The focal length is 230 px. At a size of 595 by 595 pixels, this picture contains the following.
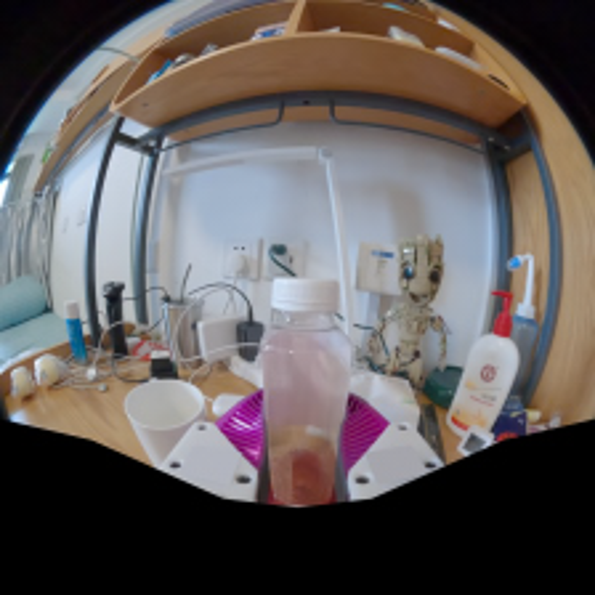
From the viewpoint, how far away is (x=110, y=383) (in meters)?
0.267

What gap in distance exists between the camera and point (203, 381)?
0.355 m

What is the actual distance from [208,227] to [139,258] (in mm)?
206

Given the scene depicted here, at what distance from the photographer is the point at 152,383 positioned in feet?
0.589

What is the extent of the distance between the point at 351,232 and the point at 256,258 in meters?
0.193

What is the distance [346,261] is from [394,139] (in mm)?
299

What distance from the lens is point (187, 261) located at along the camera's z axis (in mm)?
492

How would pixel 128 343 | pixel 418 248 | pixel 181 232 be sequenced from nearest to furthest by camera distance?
pixel 418 248, pixel 128 343, pixel 181 232

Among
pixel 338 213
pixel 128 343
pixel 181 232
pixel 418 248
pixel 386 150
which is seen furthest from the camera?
pixel 181 232

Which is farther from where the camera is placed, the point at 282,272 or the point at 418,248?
the point at 282,272

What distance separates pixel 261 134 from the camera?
0.419 m

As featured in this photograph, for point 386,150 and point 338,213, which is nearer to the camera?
point 338,213

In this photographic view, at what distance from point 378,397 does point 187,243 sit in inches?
19.30

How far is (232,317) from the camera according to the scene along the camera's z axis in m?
0.383

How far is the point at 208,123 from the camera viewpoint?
1.148ft

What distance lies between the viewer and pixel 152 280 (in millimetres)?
520

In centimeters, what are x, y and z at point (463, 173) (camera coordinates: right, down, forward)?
(35.6, -26.4, 34.7)

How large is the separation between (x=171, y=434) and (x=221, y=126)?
532mm

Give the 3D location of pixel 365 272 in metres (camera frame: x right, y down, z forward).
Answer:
(0.112, -0.041, 0.377)

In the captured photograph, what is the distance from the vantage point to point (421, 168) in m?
0.369

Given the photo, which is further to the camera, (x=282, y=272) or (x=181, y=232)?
(x=181, y=232)

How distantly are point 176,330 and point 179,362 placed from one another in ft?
0.183

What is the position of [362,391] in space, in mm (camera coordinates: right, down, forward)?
(73, 108, 242)
